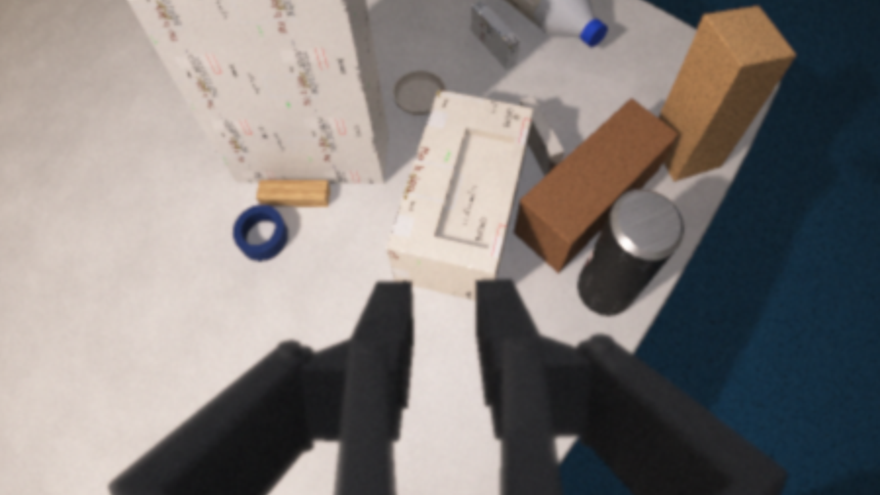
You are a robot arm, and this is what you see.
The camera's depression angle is 66 degrees.
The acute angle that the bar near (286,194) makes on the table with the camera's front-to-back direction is 84 degrees.
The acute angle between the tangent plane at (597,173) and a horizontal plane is 0 degrees.
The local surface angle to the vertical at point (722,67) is 0 degrees.
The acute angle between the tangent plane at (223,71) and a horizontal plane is 90 degrees.
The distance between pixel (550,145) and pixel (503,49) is 5.3 in.
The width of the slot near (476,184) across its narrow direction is 1.7 in.
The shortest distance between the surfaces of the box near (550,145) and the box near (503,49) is 2.7 in.
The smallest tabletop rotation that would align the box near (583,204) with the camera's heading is 49 degrees.
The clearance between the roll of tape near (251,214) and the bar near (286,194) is 0.3 in.
